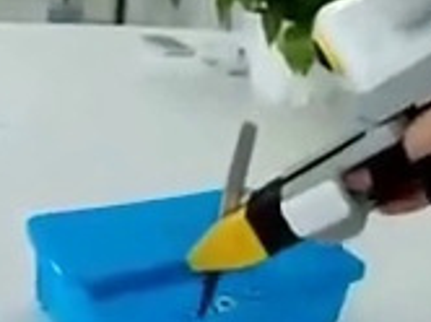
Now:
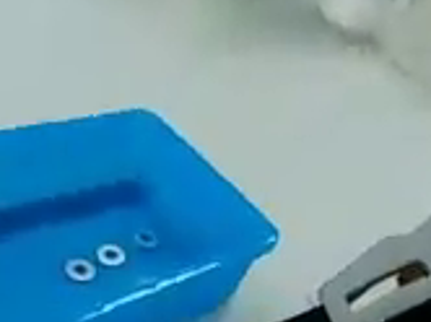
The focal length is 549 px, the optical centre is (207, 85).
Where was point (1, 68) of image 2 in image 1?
[111, 173]
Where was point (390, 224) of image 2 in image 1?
out of view
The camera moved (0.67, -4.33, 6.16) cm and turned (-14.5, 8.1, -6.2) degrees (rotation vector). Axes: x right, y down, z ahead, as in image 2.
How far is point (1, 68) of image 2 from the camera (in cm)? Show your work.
Same point in image 1: (111, 173)
Lens distortion: too large to triangulate
Estimated depth ≈ 42.2 cm
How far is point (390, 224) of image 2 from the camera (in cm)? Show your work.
Same point in image 1: out of view, so can't triangulate
Estimated depth ≈ 40.0 cm
